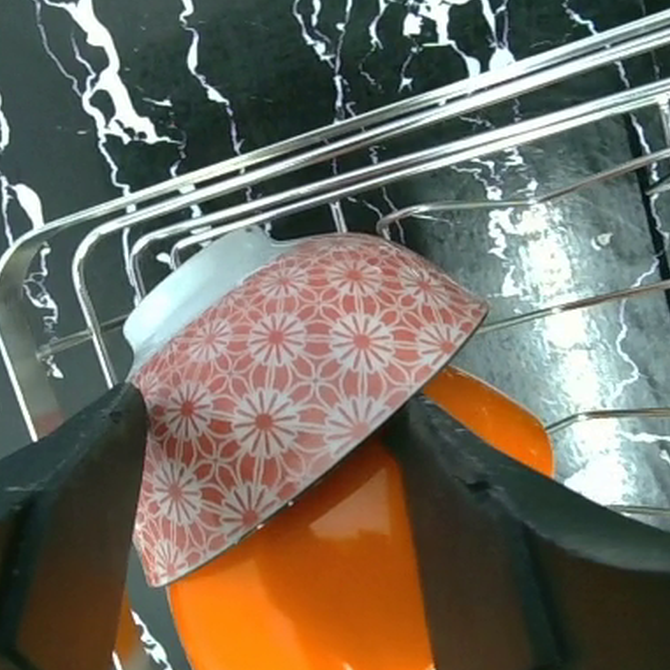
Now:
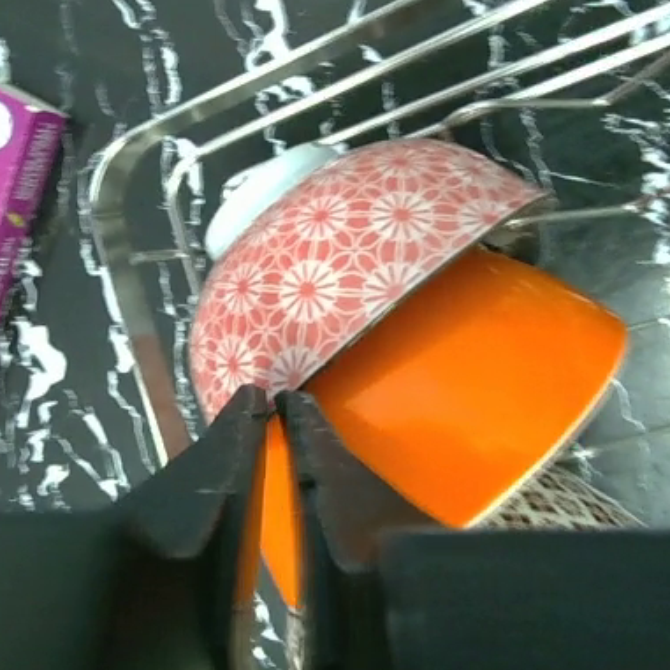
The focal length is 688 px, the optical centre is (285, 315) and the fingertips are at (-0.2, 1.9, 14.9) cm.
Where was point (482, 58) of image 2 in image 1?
[329, 102]
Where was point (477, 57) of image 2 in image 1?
[324, 99]
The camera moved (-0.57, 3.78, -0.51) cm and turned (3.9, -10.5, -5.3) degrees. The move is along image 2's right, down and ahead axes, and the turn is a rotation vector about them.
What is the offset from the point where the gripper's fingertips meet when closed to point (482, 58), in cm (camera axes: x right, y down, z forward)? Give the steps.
In image 1: (329, 102)
Lens distortion: small
Corrected for the turn = (329, 102) rotated by (-3.9, 10.5, 5.3) degrees = (474, 157)
Parallax in y = 157 - 58 = 99 px
Pixels from centre = 157 - 315 = -158 px
Depth = (focal length * move down - pixels from centre * move ahead) / parallax = (688 * 3.78 - (-158) * (-0.51)) / 99 = (2600.64 - 80.58) / 99 = 2520.06 / 99 = 25.5 cm
Right of the camera = (x - centre x) * depth / focal length = (482 - 285) * 25.5 / 688 = 7.3 cm
Down from the camera = (y - centre y) * depth / focal length = (58 - 315) * 25.5 / 688 = -9.5 cm
From the fingertips = (right, down, depth) - fingertips = (7.3, -9.5, 25.5) - (-0.2, 1.9, 14.9) = (7.5, -11.4, 10.6) cm
Is that point where the fingertips would close? no
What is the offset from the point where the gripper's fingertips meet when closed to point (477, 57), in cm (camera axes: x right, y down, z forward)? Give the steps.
In image 1: (324, 99)
Lens distortion: small
Corrected for the turn = (324, 99) rotated by (-3.9, 10.5, 5.3) degrees = (469, 154)
Parallax in y = 154 - 57 = 97 px
Pixels from centre = 154 - 315 = -161 px
Depth = (focal length * move down - pixels from centre * move ahead) / parallax = (688 * 3.78 - (-161) * (-0.51)) / 97 = (2600.64 - 82.11) / 97 = 2518.53 / 97 = 26.0 cm
Right of the camera: about 7.3 cm
Down from the camera: about -9.9 cm
From the fingertips = (right, down, depth) - fingertips = (7.3, -9.9, 26.0) - (-0.2, 1.9, 14.9) = (7.5, -11.8, 11.1) cm
Is that point where the fingertips would close? no
